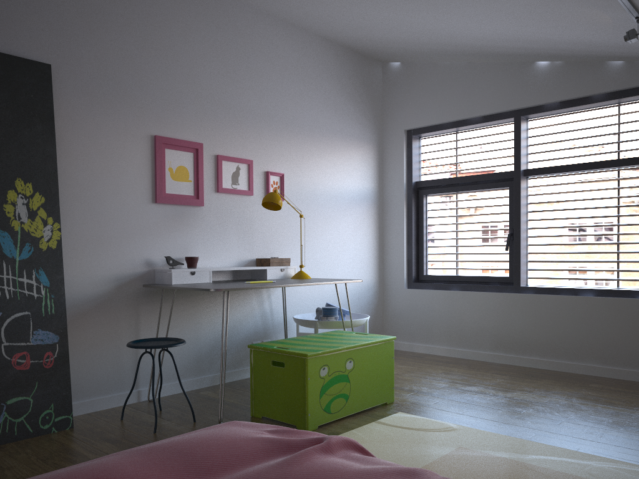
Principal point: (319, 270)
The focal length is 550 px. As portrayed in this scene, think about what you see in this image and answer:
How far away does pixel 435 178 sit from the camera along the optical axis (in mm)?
5274

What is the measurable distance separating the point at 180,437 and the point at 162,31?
303 centimetres

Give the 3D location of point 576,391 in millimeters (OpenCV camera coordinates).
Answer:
(1731, 819, 3725)

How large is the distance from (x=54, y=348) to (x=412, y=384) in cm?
235

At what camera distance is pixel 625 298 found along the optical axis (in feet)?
13.3

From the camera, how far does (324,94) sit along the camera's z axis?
4828 mm

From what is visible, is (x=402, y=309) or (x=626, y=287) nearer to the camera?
(x=626, y=287)

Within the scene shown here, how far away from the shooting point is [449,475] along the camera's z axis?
2.31 m

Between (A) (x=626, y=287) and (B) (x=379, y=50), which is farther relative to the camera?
(B) (x=379, y=50)

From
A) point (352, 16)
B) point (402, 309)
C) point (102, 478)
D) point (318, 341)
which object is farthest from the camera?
point (402, 309)

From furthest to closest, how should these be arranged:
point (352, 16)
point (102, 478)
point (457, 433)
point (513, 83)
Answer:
point (513, 83)
point (352, 16)
point (457, 433)
point (102, 478)

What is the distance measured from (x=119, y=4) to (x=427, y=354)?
12.2 ft

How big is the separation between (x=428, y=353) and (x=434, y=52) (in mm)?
2673

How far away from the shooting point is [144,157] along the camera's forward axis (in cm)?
356

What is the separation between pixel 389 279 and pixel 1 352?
3.53m

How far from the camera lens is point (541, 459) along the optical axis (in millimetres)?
2478

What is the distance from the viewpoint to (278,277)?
4172mm

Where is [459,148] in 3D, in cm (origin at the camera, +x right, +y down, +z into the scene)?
(129, -112, 510)

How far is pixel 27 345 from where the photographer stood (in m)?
2.88

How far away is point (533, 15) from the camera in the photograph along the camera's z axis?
3347mm

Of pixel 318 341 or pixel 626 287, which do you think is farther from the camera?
pixel 626 287

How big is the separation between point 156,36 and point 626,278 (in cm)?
380

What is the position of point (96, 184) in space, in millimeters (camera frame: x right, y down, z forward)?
(-1343, -512, 3326)
